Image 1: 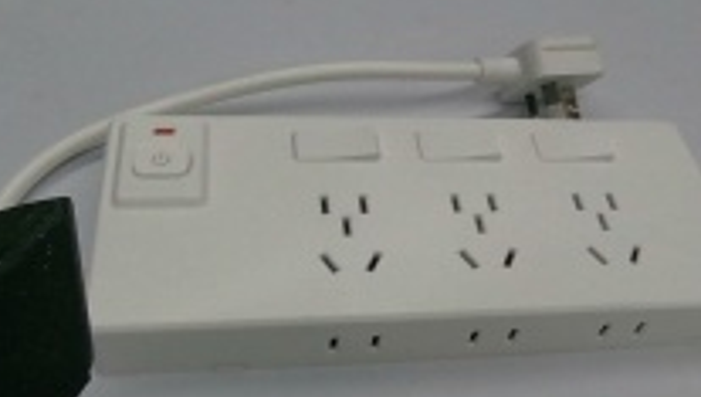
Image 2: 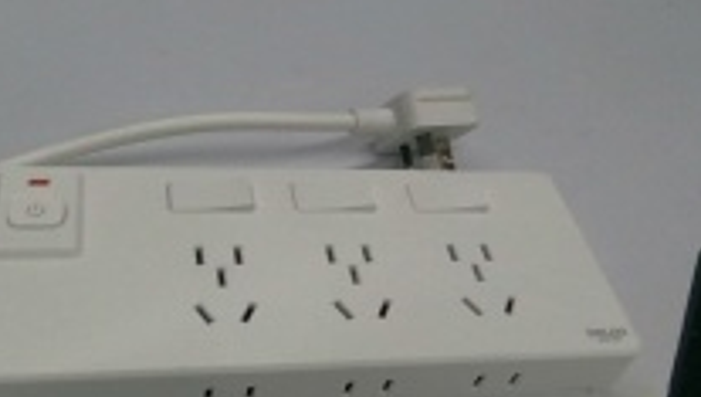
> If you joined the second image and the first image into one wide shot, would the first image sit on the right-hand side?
no
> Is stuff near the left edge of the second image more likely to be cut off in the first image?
no
